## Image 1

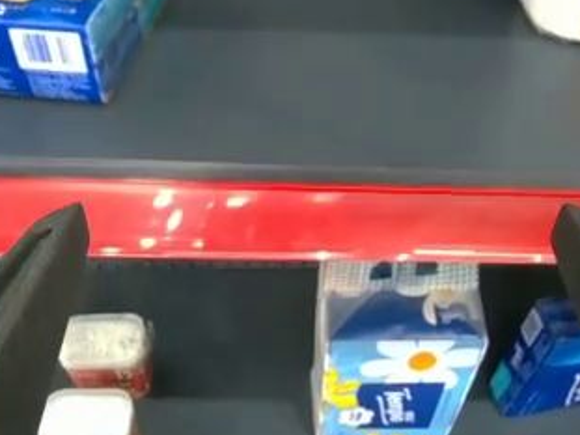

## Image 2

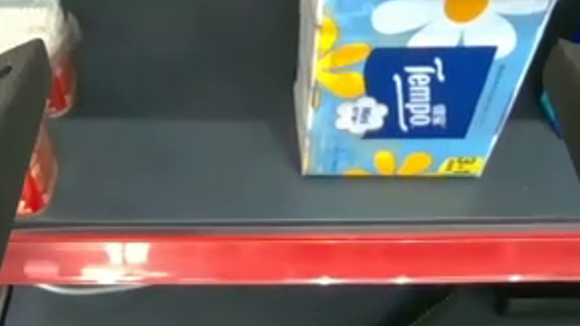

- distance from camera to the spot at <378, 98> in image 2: 426 mm
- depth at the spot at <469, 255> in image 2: 494 mm
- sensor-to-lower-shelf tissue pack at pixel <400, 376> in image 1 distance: 539 mm
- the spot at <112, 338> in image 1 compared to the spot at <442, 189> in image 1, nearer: the spot at <442, 189> in image 1
